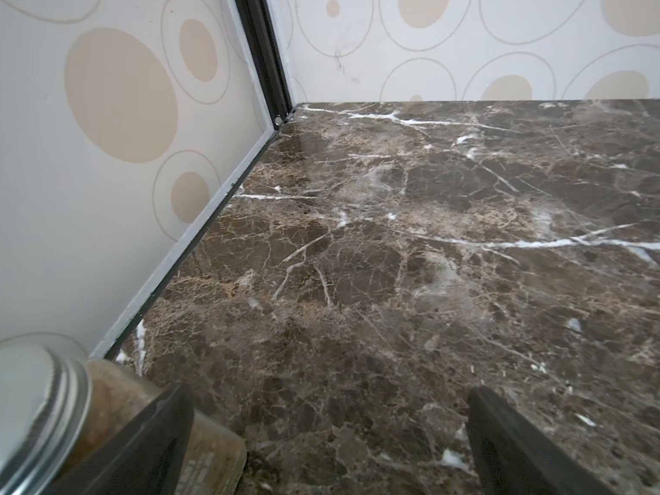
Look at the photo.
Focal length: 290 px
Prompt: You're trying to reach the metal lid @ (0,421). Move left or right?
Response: Left

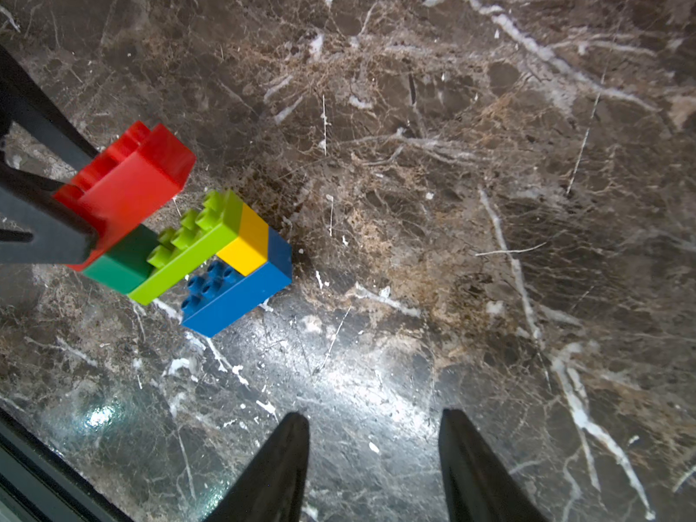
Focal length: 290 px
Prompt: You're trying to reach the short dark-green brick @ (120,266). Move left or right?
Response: Left

